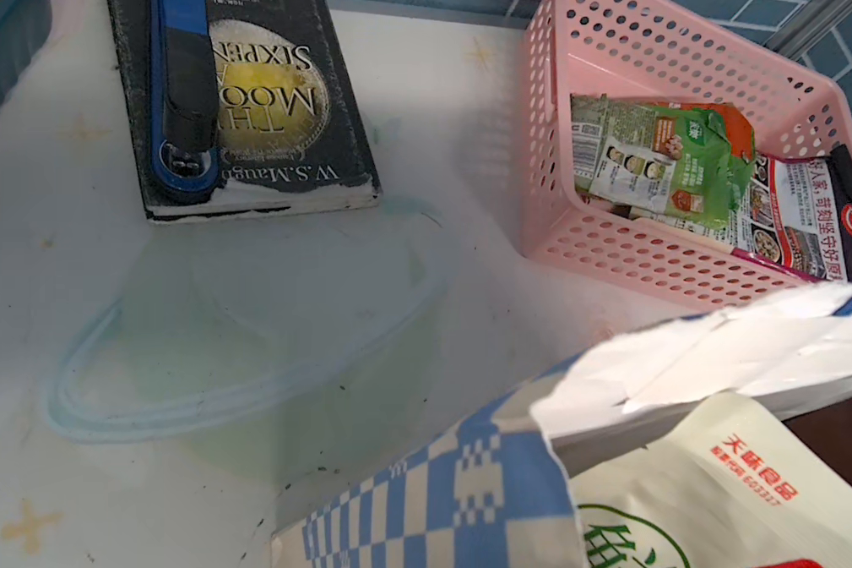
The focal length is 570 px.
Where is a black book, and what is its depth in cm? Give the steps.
Pixel: (295, 150)
Edge pixels: (122, 80), (337, 44)
Size in pixels = sqrt((337 - 122)^2 + (80 - 44)^2) = 218 px
True size ≈ 14.6 cm
Depth = focal length * true size / size in pixels = 570 * 14.6 / 218 = 38.2 cm
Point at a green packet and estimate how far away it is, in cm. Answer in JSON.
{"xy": [660, 157], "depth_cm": 47.7}
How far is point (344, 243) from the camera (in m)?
0.387
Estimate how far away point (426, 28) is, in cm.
50.0
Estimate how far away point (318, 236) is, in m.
0.380
